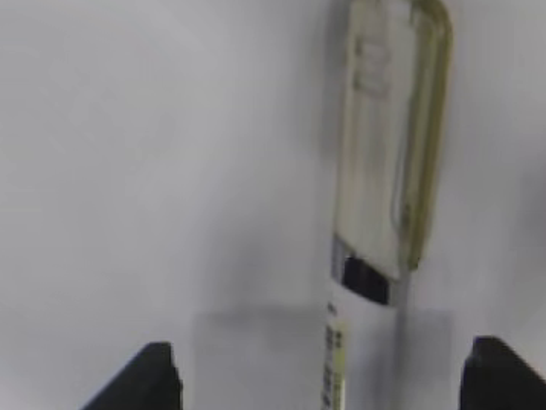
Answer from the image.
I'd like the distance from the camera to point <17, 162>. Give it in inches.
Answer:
5.1 in
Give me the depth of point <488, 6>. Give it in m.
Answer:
0.113 m
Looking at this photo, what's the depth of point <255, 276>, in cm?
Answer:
13.1 cm
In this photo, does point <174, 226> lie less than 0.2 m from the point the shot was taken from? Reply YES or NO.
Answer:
YES
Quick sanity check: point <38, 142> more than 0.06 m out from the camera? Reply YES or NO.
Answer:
YES
